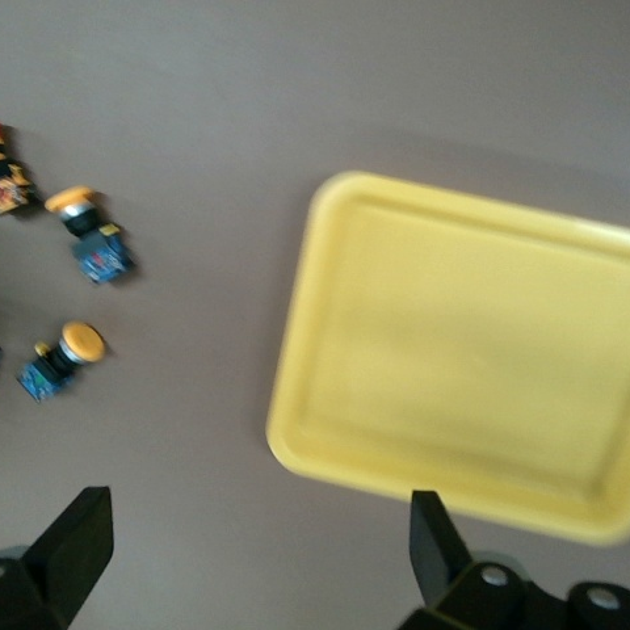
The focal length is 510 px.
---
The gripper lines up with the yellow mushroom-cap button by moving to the left.
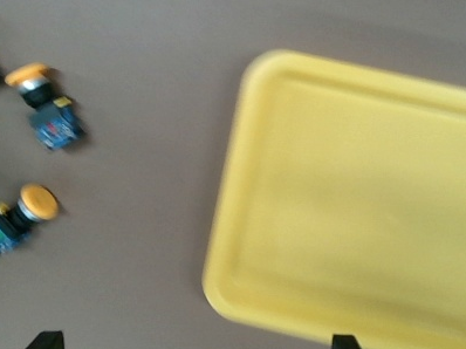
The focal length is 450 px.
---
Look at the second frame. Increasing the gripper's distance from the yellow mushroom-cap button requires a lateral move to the right.
